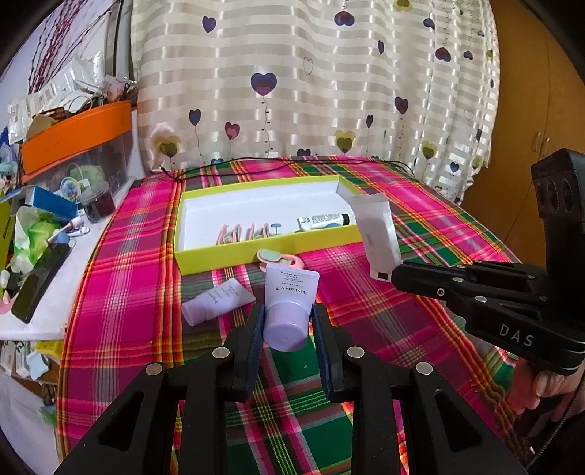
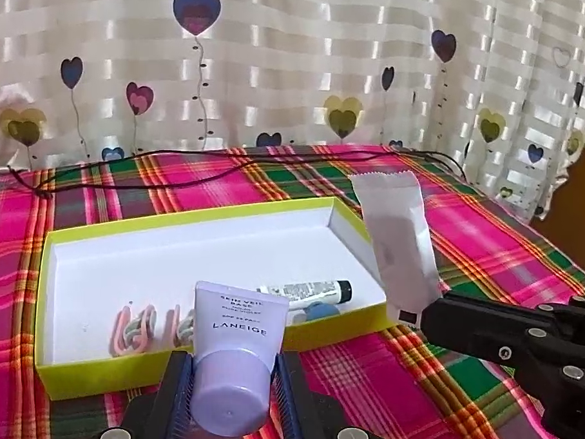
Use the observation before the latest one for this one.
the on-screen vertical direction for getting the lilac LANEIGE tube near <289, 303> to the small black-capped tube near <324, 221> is up
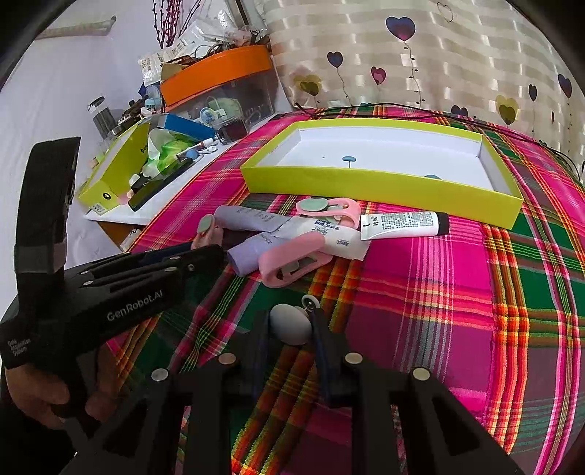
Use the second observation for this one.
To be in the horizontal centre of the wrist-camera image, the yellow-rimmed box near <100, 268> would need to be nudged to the right.
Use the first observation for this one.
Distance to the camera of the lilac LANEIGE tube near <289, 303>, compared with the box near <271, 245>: closer.
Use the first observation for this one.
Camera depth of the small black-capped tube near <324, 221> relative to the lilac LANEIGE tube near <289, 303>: farther.
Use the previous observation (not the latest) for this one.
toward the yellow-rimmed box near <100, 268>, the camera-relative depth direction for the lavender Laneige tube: farther
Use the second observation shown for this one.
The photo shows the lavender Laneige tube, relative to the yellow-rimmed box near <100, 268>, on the right.
